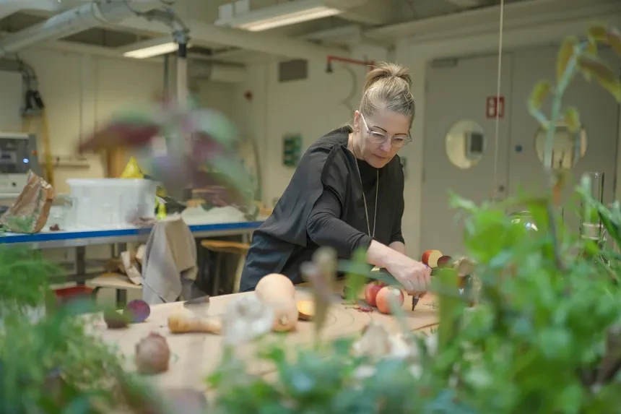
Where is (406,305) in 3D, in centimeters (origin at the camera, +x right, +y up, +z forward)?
(23, -24, 139)

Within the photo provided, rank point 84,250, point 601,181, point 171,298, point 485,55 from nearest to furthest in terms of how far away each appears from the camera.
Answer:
point 601,181, point 171,298, point 84,250, point 485,55

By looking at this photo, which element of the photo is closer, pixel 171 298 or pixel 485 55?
pixel 171 298

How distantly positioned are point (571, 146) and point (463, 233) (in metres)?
3.56

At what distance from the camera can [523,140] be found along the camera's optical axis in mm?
4289

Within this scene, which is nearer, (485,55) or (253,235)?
(253,235)

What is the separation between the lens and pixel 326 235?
143 centimetres

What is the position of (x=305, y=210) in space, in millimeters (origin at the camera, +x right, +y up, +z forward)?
(-13, -10, 1536)

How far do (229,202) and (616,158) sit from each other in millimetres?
3928

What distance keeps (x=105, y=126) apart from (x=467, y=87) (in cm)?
449

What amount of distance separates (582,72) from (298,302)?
76cm

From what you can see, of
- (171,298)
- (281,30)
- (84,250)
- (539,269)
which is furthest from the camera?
(281,30)

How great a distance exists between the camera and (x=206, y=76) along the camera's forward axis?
6359 millimetres

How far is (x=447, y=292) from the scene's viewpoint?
22.2 inches

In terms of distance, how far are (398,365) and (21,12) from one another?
5.68 metres

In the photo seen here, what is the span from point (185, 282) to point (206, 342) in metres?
2.03

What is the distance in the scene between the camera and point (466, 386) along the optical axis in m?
0.49

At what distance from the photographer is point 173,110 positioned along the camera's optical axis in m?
0.52

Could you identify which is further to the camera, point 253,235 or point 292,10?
point 292,10

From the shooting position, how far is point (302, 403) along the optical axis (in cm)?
45

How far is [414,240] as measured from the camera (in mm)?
5062

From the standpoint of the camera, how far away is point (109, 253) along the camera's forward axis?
15.3 feet

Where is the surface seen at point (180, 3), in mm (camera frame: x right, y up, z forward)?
(-842, 1315, 3684)
